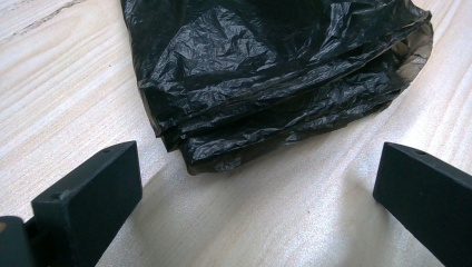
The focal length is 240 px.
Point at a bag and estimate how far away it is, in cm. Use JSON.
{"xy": [278, 83], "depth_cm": 7.8}
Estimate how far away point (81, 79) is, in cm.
12.4
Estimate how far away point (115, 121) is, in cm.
11.3
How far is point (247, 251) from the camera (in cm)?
9.0
